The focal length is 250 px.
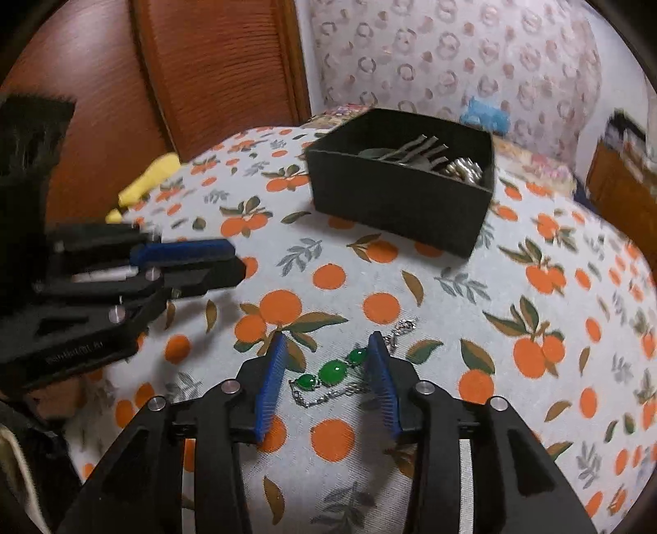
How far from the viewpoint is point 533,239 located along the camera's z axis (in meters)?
0.160

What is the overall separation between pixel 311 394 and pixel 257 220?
0.149 metres

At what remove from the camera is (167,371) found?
12.8cm

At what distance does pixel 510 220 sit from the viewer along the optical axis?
17.6 centimetres

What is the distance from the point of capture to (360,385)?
11.7 cm

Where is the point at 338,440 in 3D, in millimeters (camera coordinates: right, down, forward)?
(5, 77, 100)

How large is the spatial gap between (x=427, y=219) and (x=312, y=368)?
0.114 meters

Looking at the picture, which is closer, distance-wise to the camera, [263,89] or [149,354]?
[149,354]

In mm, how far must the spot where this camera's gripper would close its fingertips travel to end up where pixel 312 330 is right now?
15

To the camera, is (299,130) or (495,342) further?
(299,130)

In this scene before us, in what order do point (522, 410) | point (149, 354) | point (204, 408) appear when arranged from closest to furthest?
point (204, 408) → point (522, 410) → point (149, 354)

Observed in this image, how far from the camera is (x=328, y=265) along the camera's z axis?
0.167 meters

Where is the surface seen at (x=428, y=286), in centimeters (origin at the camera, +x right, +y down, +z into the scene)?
(6.2, 0.6, 14.8)

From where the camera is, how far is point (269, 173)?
0.855ft

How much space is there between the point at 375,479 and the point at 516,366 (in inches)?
3.79

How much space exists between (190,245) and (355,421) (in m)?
0.122

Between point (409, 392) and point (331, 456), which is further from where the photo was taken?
point (331, 456)

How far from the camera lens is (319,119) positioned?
1.124 m

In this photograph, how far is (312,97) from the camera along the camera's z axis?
6.081ft

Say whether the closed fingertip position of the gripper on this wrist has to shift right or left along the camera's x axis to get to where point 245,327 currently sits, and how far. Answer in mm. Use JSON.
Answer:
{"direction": "left", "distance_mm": 50}

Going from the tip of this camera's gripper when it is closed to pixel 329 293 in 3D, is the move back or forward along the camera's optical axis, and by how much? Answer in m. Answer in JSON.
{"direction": "forward", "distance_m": 0.024}

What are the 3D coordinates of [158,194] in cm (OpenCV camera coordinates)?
(-23.9, -11.6, 28.6)

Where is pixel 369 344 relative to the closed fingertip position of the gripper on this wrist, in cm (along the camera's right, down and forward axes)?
(1.9, -0.4, -1.2)

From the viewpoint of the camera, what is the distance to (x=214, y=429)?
0.056 metres

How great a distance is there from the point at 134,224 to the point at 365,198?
15.5 cm

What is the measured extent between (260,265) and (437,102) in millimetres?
2062

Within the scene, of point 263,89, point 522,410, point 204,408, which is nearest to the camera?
point 204,408
